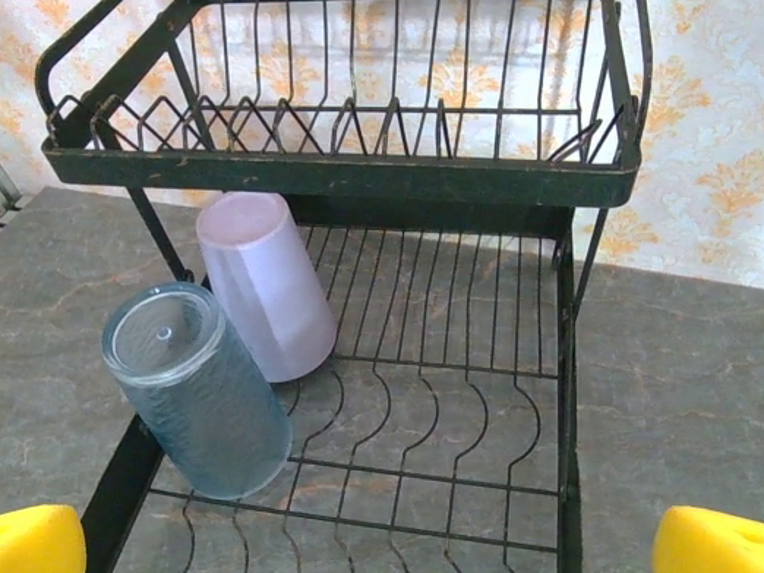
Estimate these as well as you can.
How wide is the translucent light blue plastic tumbler, so I know how far to open the claw?
[A] 0.07 meters
[B] 0.14 meters
Answer:
A
Work out how far the translucent light blue plastic tumbler is from the camera's viewpoint.
[A] 0.42 meters
[B] 0.29 meters
Answer:
B
